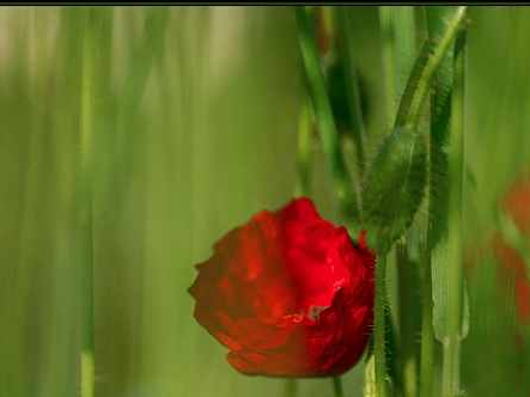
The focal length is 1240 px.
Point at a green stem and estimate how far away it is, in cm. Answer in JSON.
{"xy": [89, 323], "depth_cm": 23.0}
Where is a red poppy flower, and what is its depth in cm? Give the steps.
Position in the image: (287, 294)
Edge pixels: (199, 273), (371, 313)
Span in pixels = sqrt((371 - 199)**2 + (313 - 273)**2) = 177 px
Actual span ~ 3.3 cm
Distance = focal length * actual span / span in pixels = 1240 * 3.3 / 177 = 23.1 cm
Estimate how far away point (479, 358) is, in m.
0.27
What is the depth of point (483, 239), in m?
0.29
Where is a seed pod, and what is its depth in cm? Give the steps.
Position in the image: (395, 188)
Edge pixels: (376, 251), (412, 129)
Span in pixels = sqrt((412 - 376)**2 + (251 - 129)**2) = 127 px
Actual span ~ 2.2 cm
Distance = focal length * actual span / span in pixels = 1240 * 2.2 / 127 = 21.5 cm
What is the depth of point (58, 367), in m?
0.30
